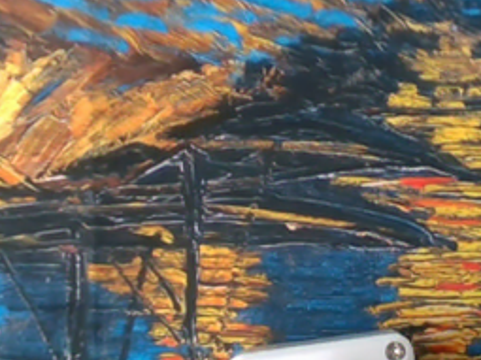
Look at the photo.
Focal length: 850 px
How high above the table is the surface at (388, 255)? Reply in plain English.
It's 0.0cm up.
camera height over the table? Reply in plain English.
The camera is at 36.1cm.
